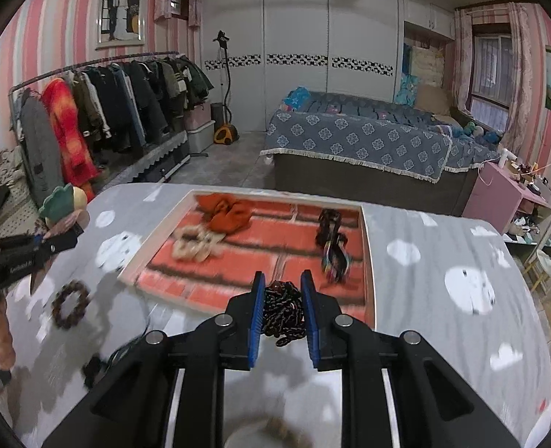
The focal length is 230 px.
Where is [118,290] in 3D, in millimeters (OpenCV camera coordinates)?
(-244, 103, 277)

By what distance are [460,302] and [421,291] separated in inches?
2.84

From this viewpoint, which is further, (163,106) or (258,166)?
(258,166)

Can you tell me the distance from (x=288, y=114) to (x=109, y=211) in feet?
3.999

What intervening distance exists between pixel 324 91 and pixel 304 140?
6.823 ft

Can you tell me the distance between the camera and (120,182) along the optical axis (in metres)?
1.478

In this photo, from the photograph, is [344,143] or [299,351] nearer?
[299,351]

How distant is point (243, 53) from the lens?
2650mm

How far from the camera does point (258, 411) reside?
165mm

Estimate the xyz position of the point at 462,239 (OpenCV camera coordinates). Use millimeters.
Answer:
(365, 32, 329)

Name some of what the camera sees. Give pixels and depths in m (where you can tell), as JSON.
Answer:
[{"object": "orange scrunchie", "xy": [225, 212], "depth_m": 0.376}, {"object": "brown scrunchie", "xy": [70, 303]}, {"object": "bed", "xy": [353, 146], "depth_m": 1.362}, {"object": "clothes rack", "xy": [97, 99]}]

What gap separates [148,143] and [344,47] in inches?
111.21

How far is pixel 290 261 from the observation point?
1.067ft

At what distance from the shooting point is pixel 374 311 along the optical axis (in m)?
0.217

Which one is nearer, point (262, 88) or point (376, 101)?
point (376, 101)

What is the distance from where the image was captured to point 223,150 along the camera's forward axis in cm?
282.6

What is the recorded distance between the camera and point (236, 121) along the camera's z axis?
3.339 meters

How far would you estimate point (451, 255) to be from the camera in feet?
0.993
